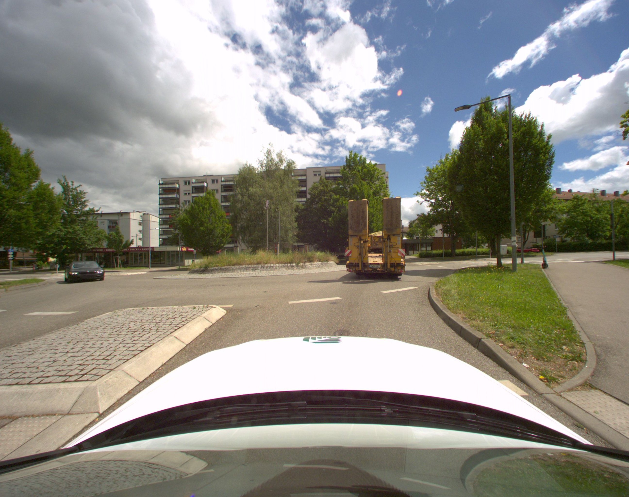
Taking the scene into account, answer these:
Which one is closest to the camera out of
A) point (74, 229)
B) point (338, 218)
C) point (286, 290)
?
point (286, 290)

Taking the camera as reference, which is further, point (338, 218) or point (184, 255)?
point (184, 255)

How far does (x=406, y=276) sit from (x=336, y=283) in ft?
12.2

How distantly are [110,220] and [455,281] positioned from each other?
343 ft

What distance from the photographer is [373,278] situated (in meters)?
10.5

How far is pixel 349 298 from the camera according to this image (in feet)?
21.4

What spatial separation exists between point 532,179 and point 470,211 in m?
3.01

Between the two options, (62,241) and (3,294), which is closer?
(3,294)

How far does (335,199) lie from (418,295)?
1221 inches

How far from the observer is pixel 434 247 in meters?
47.2

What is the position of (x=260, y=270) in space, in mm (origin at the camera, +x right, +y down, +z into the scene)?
(-3511, 1406, 14159)

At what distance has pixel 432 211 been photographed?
1395 inches

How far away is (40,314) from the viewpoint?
606 cm

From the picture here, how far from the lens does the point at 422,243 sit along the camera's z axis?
4749 centimetres

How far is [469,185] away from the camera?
1646 centimetres

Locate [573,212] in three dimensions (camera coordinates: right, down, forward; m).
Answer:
(49.24, -6.68, 45.52)

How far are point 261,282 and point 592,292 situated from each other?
1051 cm

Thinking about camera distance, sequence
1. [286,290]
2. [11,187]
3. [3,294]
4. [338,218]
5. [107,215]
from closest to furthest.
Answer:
[286,290] → [3,294] → [11,187] → [338,218] → [107,215]

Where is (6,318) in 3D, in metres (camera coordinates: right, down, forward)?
(-7.73, 1.75, 5.83)

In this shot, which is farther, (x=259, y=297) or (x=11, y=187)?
(x=11, y=187)

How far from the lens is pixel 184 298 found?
7321 millimetres

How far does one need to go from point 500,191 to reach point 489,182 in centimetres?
76

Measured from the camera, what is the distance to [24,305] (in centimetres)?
739
